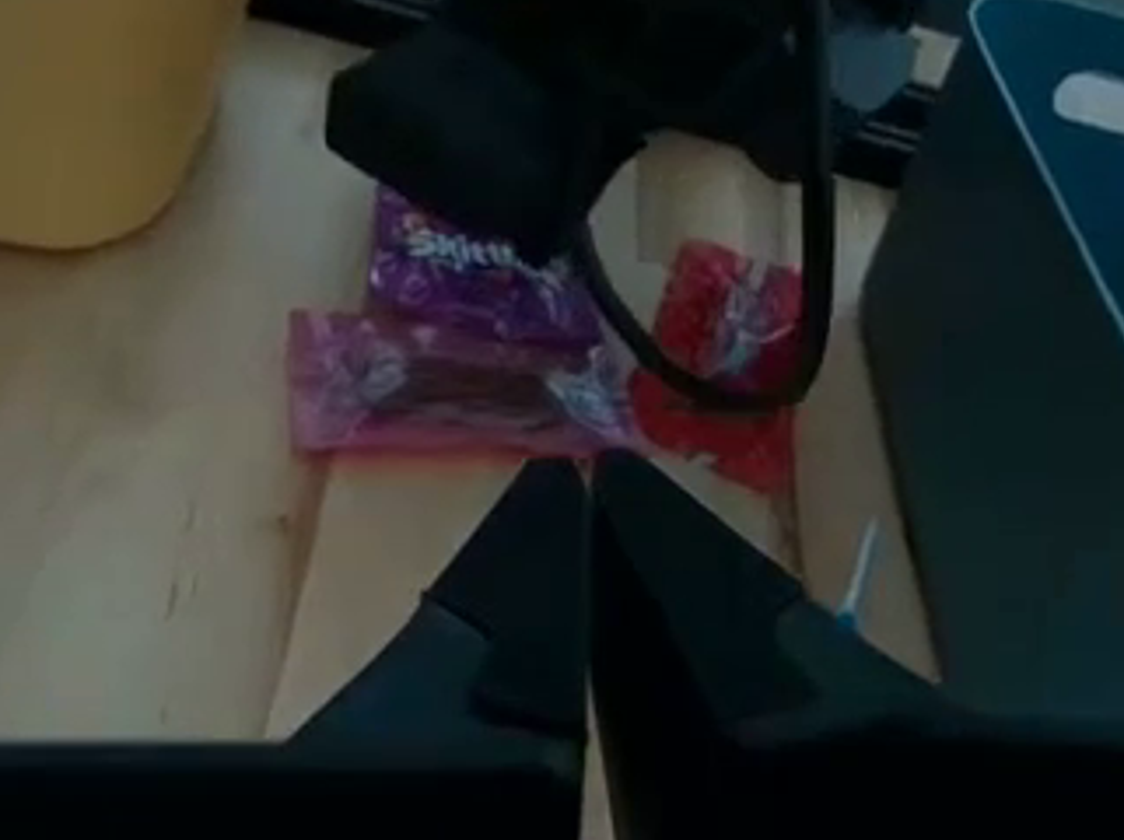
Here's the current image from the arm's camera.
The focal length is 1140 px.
Next: overall length of the pale pink packet located at <404, 386>.
=> about 10.8 cm
